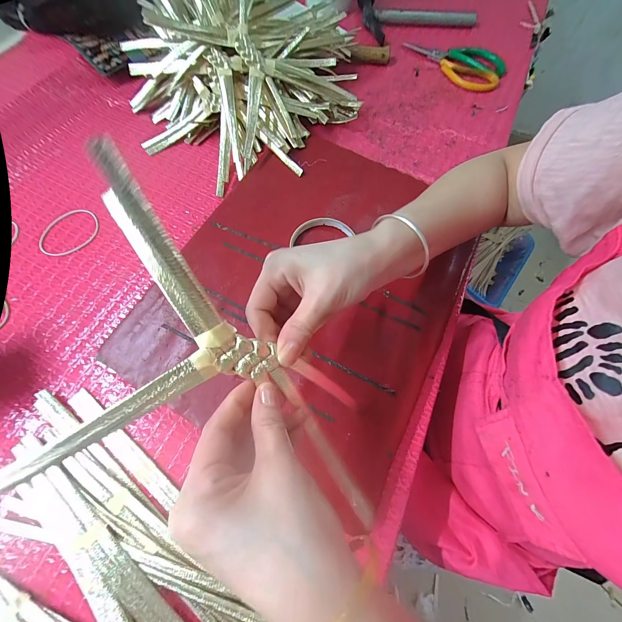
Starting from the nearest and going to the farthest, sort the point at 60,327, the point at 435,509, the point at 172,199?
the point at 60,327, the point at 435,509, the point at 172,199

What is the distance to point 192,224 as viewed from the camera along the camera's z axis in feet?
1.24

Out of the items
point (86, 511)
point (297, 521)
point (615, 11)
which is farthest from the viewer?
point (615, 11)

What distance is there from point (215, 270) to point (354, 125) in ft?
1.07

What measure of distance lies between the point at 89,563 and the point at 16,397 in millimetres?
177

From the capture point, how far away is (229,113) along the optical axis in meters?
0.38

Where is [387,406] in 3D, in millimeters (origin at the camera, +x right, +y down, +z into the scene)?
(76, 95, 283)

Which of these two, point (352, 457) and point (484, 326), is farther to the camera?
point (484, 326)

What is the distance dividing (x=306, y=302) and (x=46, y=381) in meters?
0.31

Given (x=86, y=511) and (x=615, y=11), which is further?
(x=615, y=11)

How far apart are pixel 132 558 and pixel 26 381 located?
20.8 cm

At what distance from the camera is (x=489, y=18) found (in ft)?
1.80

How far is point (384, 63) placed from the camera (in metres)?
0.50

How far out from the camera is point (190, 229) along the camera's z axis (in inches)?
14.69

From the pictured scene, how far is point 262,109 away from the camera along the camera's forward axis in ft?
1.34

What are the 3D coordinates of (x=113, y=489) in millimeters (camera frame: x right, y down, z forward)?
(-179, 162, 259)

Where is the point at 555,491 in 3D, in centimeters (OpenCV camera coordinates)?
(16.3, 12.0, 19.0)

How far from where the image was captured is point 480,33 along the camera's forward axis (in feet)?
1.77

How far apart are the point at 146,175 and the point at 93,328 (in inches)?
8.99

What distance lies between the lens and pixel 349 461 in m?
0.27

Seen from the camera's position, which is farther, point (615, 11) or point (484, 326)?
point (615, 11)

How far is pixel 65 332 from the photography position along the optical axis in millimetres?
318

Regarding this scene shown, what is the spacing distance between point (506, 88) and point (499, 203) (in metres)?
0.39
